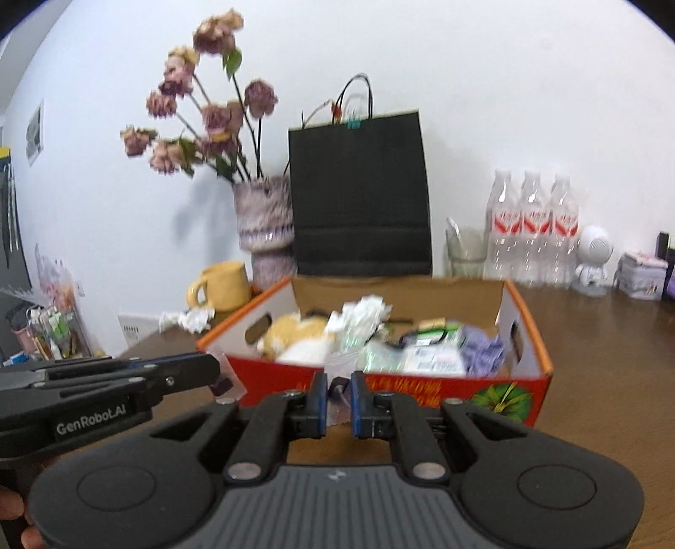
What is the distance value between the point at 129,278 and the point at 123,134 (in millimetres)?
670

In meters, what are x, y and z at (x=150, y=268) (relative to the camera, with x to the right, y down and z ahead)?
(-0.649, -0.121, 0.937)

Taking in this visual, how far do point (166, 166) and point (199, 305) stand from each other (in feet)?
0.915

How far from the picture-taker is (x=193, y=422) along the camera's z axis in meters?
0.075

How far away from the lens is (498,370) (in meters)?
0.315

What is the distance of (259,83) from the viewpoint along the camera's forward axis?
1.436 feet

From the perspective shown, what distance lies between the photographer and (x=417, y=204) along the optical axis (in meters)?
0.493

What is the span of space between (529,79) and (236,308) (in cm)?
75.8

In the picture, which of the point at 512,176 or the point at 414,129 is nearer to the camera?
the point at 414,129

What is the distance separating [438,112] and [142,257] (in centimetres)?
100.5

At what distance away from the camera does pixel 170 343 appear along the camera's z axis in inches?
18.77

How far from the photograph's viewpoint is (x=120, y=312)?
1.114 m

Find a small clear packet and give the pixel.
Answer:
(226, 378)

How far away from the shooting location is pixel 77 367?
0.429 ft

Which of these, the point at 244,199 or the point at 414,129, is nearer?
the point at 414,129

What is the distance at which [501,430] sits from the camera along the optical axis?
0.071 meters

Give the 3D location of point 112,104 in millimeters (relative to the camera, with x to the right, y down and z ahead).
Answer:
(-824, -724, 738)

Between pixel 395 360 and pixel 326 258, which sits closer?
pixel 395 360
